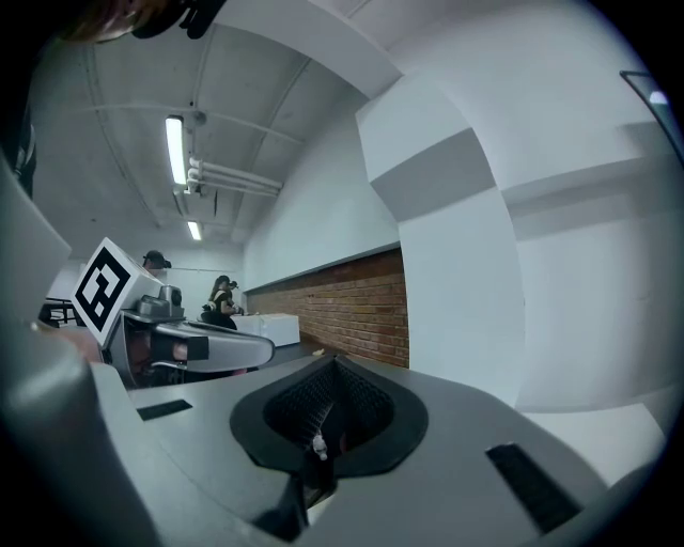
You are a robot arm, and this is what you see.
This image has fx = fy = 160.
Q1. Depth to the spot at (412, 282), please.
A1. 61 cm.

Q2. Straight-line distance, the spot at (325, 149) to the spot at (313, 228)?
A2. 77 cm.

Q3. From the camera, how far is the spot at (415, 145)?
A3. 43 cm.

Q4. Guess how far the spot at (325, 241) is from the lens.
A4. 118 cm.

Q5. What's the range from the camera to the spot at (325, 136)?
A5. 127 cm.

Q6. What depth does the camera see the spot at (325, 149) at?
A6. 125 cm.

Q7. Let me know the depth of the spot at (286, 280).
A7. 210 cm.

Q8. From where this photo was taken, how far away is the spot at (313, 228)?
A8. 133 cm.

